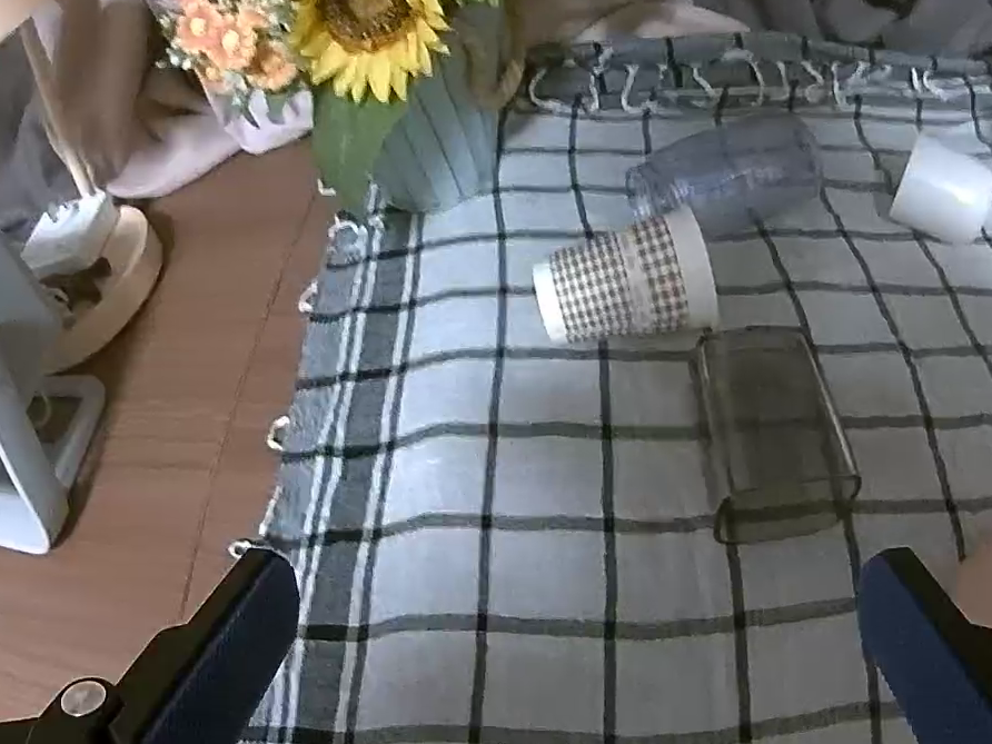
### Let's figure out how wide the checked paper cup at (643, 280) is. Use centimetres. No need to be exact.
Maybe 6 cm.

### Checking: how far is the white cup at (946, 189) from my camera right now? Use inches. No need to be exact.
The depth is 16 in.

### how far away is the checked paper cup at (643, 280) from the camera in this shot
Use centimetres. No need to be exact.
About 36 cm from the camera.

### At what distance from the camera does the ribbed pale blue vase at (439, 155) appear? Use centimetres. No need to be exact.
46 cm from the camera.

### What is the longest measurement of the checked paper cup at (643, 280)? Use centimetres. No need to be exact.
I'd put the checked paper cup at (643, 280) at 9 cm.

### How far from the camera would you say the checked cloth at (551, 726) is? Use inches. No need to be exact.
Estimated at 11 in.

